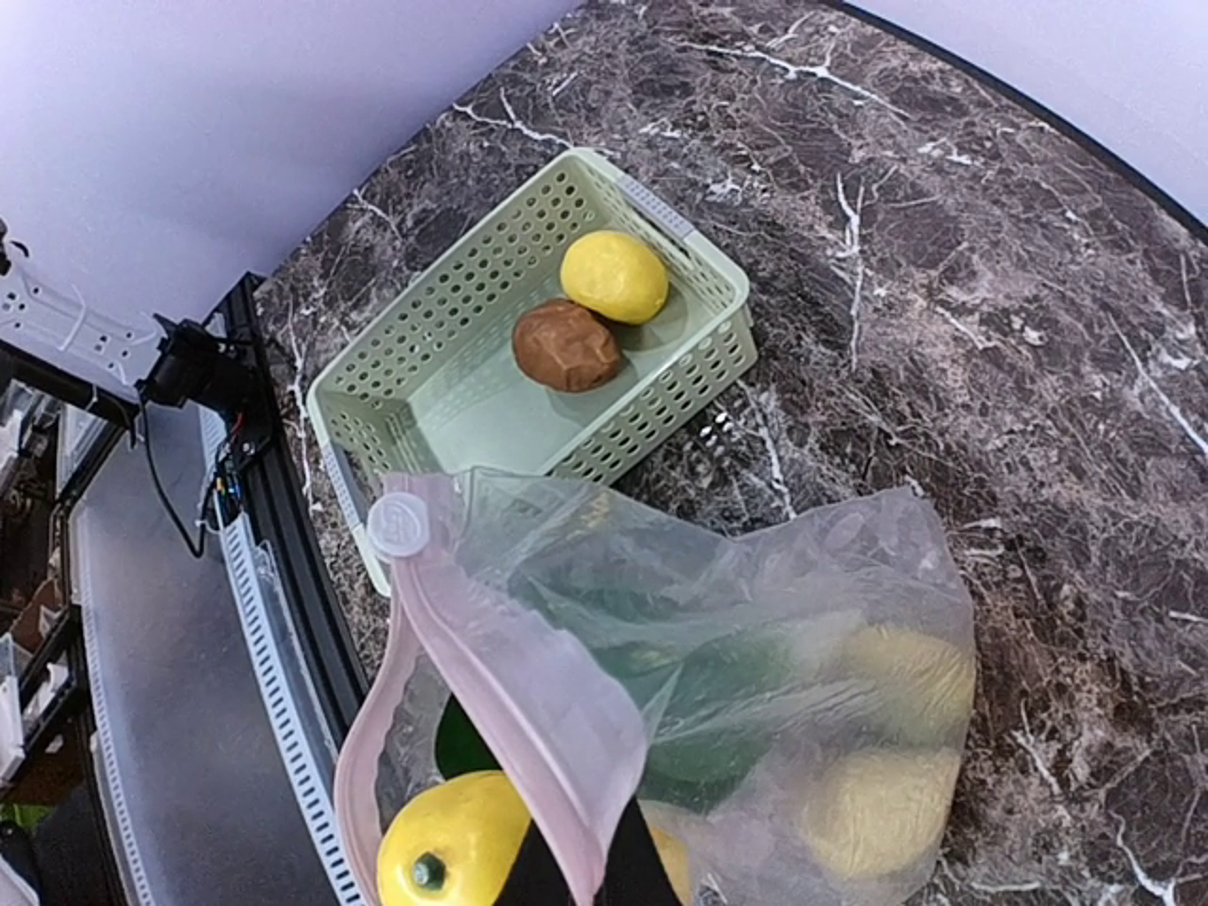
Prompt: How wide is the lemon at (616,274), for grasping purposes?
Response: ~8.2 centimetres.

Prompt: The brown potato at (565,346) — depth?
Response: ~42.2 centimetres.

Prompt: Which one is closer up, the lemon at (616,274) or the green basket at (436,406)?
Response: The lemon.

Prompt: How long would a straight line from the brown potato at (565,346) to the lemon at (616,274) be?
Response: ~6.3 centimetres.

